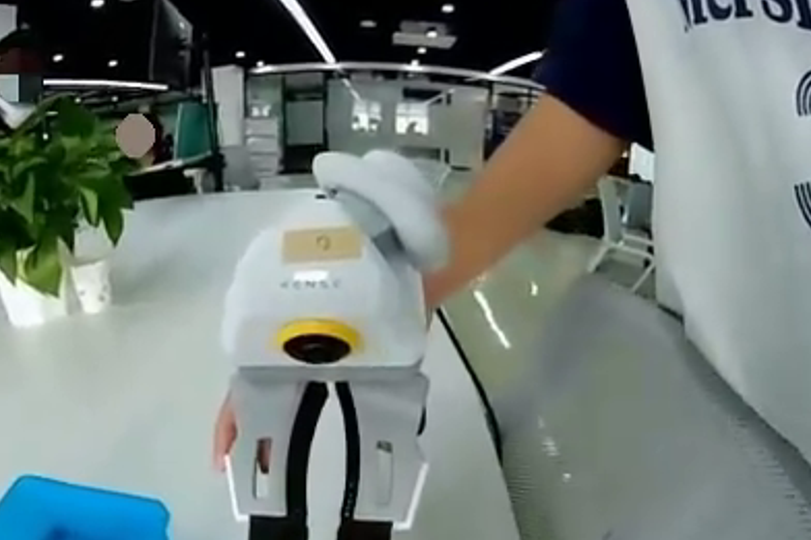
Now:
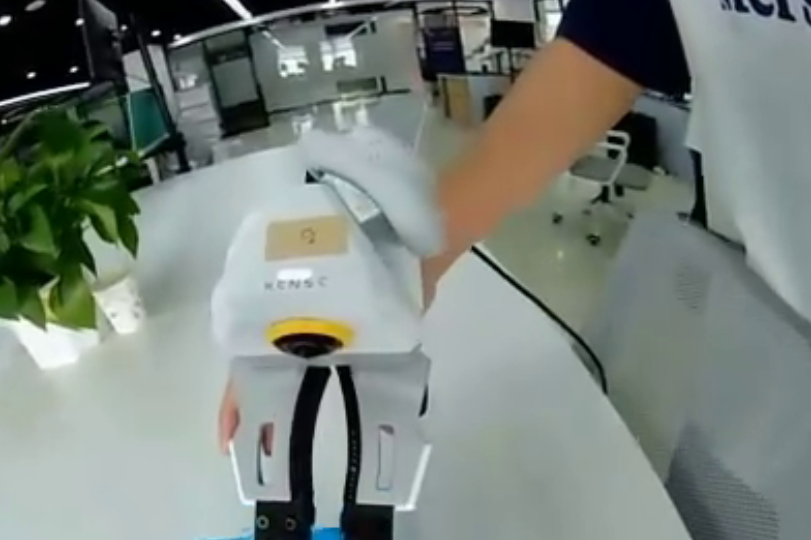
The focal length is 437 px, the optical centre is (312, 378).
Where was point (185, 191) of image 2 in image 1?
[211, 206]
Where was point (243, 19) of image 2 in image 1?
[325, 62]
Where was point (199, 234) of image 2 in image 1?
[197, 247]
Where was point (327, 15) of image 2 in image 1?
[408, 77]
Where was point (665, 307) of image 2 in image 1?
[587, 382]
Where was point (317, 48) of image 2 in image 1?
[393, 108]
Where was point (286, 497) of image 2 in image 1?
moved
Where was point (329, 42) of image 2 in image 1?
[405, 105]
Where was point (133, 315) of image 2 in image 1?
[99, 297]
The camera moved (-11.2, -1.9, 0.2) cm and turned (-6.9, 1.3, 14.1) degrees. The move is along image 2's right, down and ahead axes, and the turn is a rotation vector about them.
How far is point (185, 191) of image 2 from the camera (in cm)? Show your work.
Match in image 1: (211, 206)
Lens distortion: too large to triangulate
Depth ~ 128.6 cm
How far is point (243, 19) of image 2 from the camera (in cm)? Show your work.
Match in image 1: (325, 62)
Lens distortion: too large to triangulate
Depth ~ 410.3 cm
